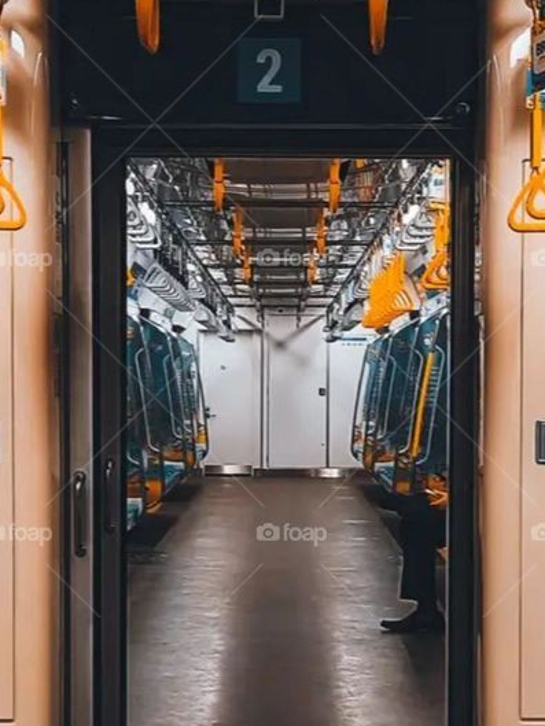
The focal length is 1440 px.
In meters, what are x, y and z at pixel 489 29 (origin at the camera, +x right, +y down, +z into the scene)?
(0.76, -1.17, 4.93)

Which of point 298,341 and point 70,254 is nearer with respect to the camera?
point 70,254

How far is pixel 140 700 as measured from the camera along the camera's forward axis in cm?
787

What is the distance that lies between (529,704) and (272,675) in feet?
11.9

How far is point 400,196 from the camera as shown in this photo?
10599mm

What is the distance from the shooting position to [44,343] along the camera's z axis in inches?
196

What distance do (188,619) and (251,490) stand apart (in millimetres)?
9626

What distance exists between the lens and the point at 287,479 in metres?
21.7

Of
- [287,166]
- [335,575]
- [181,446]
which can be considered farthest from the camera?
[181,446]

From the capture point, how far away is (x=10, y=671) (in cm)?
496

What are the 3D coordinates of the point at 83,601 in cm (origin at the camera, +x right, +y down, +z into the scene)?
(-67, 83, 523)

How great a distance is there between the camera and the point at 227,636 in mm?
9631

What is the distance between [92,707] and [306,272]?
532 inches

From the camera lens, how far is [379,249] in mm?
15344

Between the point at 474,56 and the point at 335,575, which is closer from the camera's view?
the point at 474,56

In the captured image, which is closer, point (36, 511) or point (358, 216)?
point (36, 511)

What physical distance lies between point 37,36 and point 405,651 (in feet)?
17.4

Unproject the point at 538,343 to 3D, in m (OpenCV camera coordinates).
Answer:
(0.91, -0.07, 4.94)

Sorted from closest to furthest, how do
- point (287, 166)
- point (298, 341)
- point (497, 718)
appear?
1. point (497, 718)
2. point (287, 166)
3. point (298, 341)

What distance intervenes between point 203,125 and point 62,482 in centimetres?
136

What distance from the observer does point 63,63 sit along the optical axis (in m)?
5.08

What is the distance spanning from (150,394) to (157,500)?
99 cm

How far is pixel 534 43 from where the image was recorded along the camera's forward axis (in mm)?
4133
